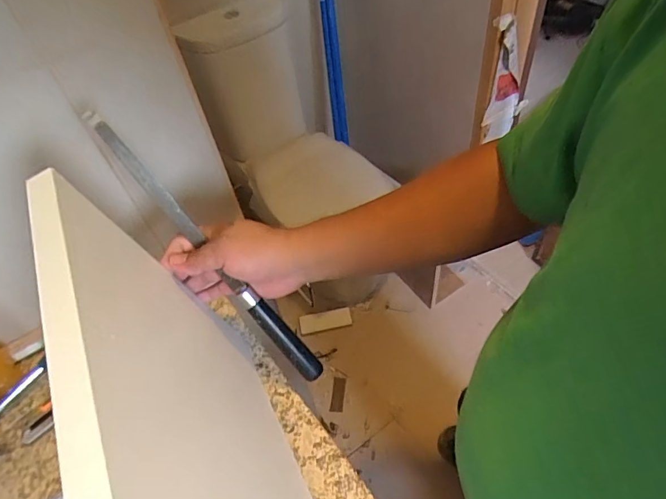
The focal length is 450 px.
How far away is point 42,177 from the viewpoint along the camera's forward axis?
33.7 centimetres

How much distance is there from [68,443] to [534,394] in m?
0.25

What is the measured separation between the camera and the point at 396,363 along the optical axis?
1.49m

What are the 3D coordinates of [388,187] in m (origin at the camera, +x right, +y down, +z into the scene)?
(0.187, -0.205, 1.512)

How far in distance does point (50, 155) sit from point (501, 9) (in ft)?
3.22

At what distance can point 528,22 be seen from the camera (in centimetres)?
111.0

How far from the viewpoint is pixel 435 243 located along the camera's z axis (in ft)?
1.40

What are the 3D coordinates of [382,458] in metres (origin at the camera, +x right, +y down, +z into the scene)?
(0.151, 0.635, 1.331)

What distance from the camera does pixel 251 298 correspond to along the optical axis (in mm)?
466

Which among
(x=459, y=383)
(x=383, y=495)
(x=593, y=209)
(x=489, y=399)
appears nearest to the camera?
(x=593, y=209)

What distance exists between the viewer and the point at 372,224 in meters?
0.43

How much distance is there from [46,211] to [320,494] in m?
0.35

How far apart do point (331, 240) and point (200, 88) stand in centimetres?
135.3

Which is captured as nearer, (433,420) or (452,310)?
(433,420)

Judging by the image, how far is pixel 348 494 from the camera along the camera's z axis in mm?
446

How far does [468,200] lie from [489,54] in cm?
85.3

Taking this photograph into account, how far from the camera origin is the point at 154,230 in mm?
639

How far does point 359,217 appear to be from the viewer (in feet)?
1.42

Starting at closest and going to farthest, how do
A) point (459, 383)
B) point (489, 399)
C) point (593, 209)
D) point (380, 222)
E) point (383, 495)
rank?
point (593, 209)
point (489, 399)
point (380, 222)
point (383, 495)
point (459, 383)

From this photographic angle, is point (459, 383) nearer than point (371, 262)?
No

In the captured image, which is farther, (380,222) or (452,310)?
(452,310)

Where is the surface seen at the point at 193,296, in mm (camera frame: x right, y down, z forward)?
(-147, 50, 485)

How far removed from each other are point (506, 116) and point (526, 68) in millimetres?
131
